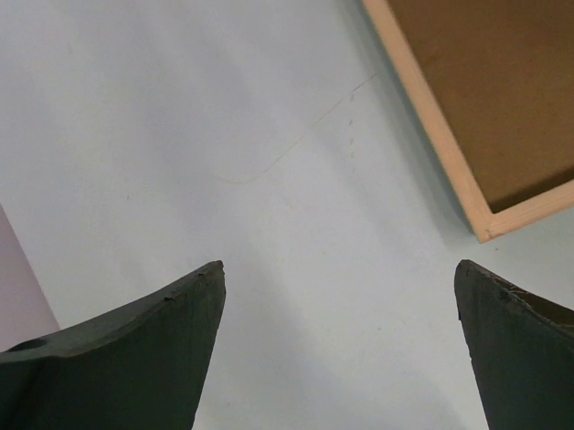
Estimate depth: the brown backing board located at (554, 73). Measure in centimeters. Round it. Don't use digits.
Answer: Twenty-six centimetres
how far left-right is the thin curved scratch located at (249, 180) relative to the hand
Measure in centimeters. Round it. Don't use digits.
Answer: Left by eight centimetres
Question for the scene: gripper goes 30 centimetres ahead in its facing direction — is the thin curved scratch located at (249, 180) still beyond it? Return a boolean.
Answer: False
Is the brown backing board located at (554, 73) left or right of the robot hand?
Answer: Right
